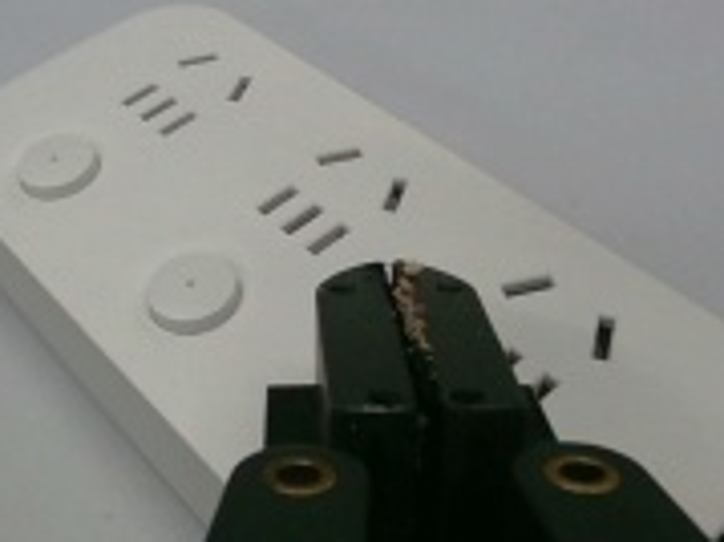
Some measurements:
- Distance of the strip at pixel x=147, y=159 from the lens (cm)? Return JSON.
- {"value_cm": 16.2}
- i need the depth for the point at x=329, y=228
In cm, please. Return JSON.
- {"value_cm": 14.7}
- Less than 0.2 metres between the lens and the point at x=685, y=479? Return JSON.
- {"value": true}
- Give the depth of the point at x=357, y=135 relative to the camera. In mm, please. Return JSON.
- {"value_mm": 163}
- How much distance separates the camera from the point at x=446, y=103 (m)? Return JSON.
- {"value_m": 0.223}
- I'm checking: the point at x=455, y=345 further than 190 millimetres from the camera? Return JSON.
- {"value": false}
